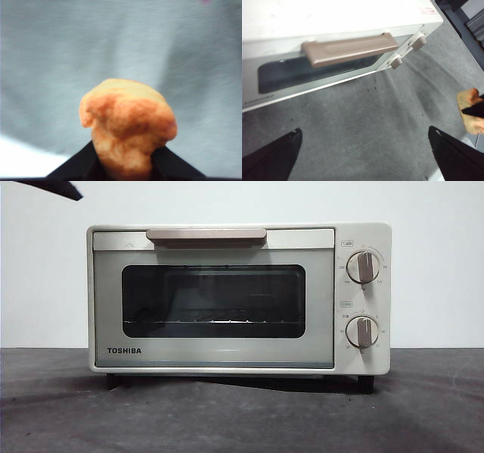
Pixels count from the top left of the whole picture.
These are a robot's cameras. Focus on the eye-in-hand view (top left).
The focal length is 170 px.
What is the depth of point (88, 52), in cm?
24.3
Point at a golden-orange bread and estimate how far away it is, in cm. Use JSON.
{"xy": [126, 128], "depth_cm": 7.4}
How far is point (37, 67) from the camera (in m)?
0.26
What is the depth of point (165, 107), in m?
0.08
